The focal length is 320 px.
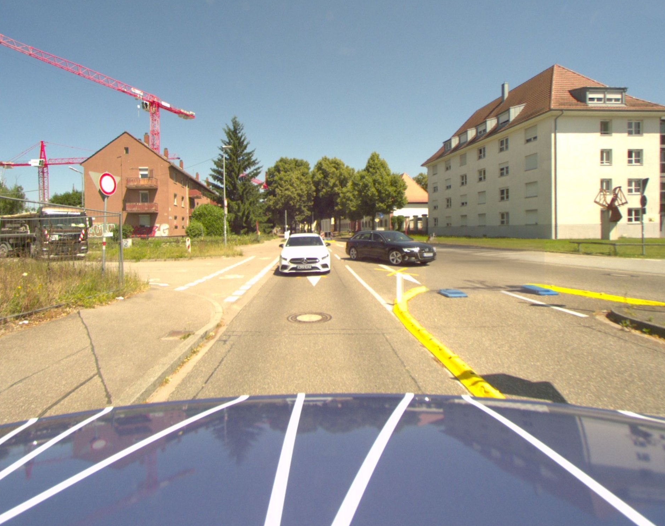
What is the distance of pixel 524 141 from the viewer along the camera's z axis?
33297mm

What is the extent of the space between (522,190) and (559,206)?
14.3 ft

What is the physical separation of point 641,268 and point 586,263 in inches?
71.7

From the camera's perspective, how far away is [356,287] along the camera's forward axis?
920cm

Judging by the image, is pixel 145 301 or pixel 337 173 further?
pixel 337 173

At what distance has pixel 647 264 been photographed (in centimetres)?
1412

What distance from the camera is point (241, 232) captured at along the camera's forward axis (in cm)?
4399

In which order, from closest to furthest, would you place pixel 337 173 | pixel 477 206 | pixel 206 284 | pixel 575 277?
pixel 206 284 < pixel 575 277 < pixel 477 206 < pixel 337 173

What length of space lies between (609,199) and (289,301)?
3136 centimetres

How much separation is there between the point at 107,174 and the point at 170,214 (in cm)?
809

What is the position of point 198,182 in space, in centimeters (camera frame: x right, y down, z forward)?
(-2191, -1294, 4915)

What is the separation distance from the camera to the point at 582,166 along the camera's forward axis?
30550 mm

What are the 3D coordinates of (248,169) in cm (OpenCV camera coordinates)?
(-1305, -1433, 4712)

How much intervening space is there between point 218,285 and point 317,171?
2385 inches

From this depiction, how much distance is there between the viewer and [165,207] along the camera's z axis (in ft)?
114

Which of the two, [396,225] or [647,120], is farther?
[396,225]

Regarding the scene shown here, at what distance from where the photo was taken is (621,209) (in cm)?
2755

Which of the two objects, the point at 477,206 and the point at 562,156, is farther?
the point at 477,206

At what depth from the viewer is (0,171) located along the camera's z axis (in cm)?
4174

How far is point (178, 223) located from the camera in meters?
38.4

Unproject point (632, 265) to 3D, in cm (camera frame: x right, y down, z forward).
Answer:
(1167, 3, 1395)

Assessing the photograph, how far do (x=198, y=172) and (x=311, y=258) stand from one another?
65.2 m

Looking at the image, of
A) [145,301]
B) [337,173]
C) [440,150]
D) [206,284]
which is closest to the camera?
[145,301]
